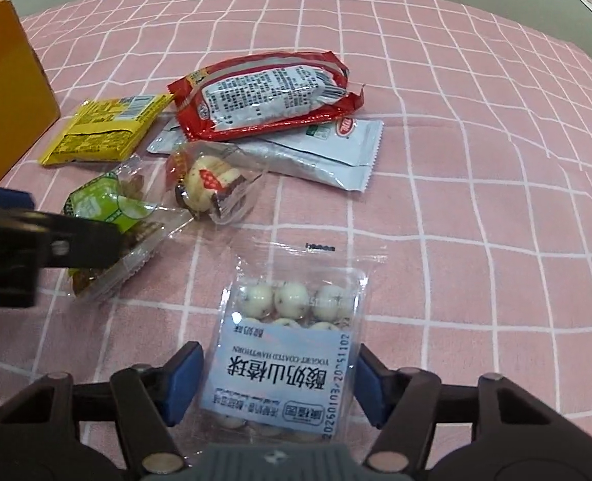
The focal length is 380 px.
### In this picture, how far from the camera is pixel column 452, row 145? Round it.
about 23 centimeters

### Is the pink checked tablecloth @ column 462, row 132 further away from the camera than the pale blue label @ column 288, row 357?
yep

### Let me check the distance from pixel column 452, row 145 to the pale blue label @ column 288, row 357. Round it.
about 17 centimeters

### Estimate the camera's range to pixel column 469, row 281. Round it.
about 18 centimeters

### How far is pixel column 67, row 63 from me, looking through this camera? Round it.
about 30 centimeters

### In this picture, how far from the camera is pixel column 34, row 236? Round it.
about 9 centimeters

